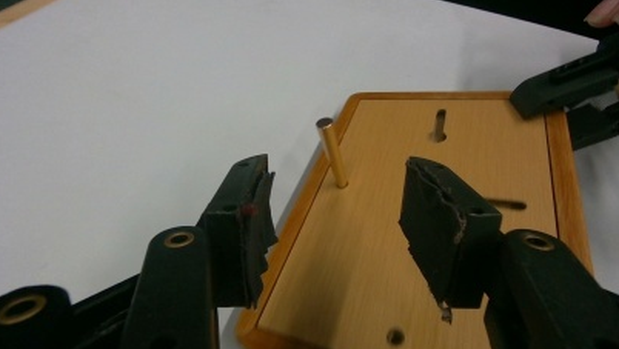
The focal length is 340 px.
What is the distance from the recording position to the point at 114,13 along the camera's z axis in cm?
29.7

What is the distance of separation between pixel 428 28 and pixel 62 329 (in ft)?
1.215

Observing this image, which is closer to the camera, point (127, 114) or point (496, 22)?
point (127, 114)

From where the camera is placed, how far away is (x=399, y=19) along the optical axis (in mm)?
344

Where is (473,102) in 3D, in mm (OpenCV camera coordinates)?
(103, -46, 210)

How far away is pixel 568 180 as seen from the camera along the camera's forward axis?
0.528 ft

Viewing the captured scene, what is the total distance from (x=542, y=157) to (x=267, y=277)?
0.152 m

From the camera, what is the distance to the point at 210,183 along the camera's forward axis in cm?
19.7

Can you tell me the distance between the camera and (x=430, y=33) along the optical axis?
0.333 meters

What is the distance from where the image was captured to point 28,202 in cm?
17.7

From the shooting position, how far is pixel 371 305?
14.2cm

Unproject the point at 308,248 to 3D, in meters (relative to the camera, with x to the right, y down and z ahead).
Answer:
(0.000, 0.035, 0.160)

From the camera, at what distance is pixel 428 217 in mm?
84

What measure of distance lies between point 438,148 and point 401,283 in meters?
0.086

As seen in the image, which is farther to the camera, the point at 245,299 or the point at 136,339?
the point at 245,299

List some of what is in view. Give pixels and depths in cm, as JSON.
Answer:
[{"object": "thin brass peg", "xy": [333, 152], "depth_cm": 16.5}]

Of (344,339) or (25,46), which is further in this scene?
(25,46)

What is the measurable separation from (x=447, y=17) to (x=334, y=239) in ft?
1.023
